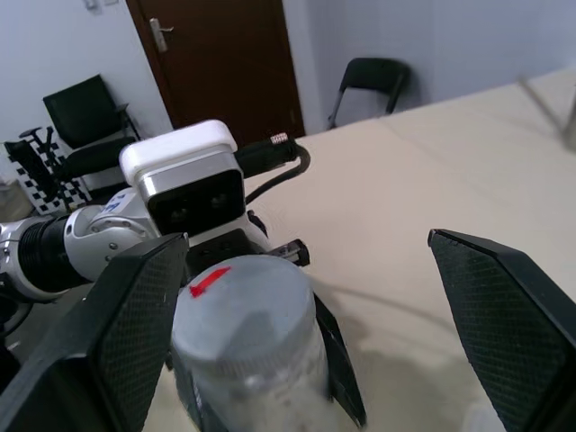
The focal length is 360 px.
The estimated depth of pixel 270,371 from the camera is 11.3 centimeters.
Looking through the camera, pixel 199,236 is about 18.1 centimeters away.
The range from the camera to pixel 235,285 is 13.3 centimeters.
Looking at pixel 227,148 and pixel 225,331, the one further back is pixel 227,148.
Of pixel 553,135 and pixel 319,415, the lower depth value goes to pixel 319,415.
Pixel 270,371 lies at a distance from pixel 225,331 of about 1.9 centimeters.
